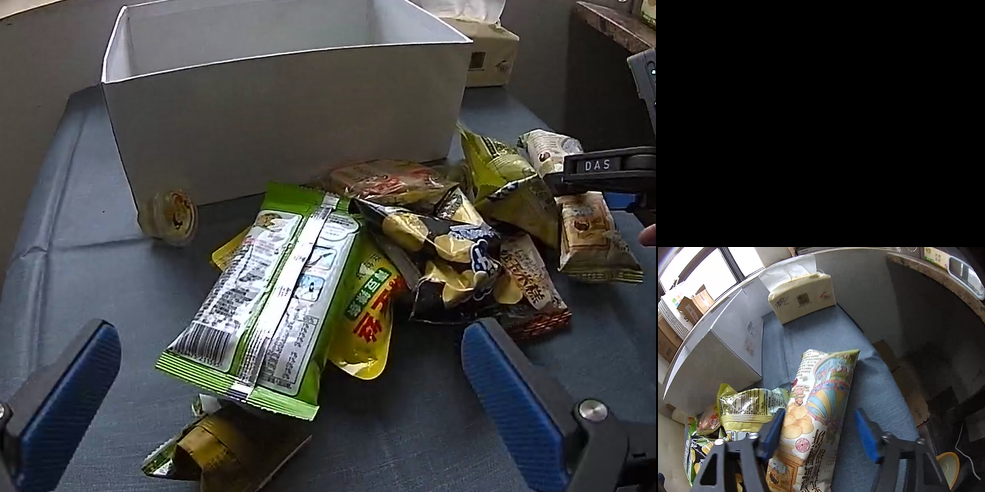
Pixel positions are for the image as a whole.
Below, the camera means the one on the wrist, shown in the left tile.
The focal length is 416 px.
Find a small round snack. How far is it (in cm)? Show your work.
Location: (174, 214)
Opposite edges: (138, 218), (196, 218)
Span in the image = 196 − 138 = 58 px
Actual span ≈ 4.4 cm
Distance from the camera = focal length × actual span ÷ span in the image = 416 × 4.4 ÷ 58 = 31.6 cm
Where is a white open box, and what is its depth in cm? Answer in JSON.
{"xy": [282, 92], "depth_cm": 28.5}
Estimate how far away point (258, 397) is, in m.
0.17
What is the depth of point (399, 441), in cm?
19.6
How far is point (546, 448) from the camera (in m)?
0.06
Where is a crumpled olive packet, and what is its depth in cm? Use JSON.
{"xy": [228, 450], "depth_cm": 16.6}
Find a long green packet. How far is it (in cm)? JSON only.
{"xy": [269, 309], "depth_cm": 20.3}
